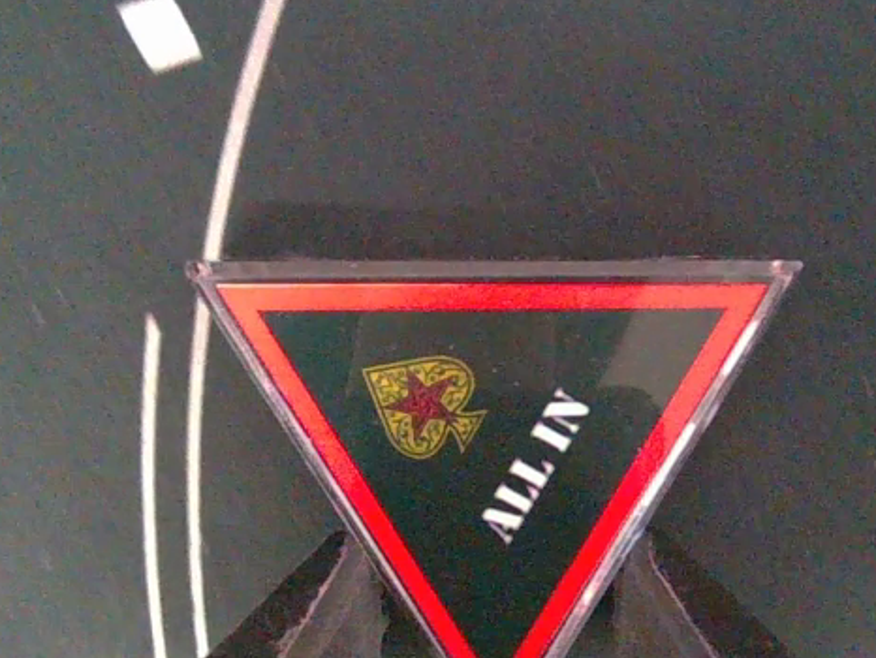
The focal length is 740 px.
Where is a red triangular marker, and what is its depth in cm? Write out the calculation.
Pixel: (493, 454)
Endpoints: (241, 261), (652, 511)
Size in pixels = √((652 - 241)² + (511 - 261)²) = 481 px
True size ≈ 5.4 cm
Distance = focal length · true size / size in pixels = 740 · 5.4 / 481 = 8.3 cm
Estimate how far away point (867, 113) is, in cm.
9.0
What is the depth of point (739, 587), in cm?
9.6
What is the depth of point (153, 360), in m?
0.092
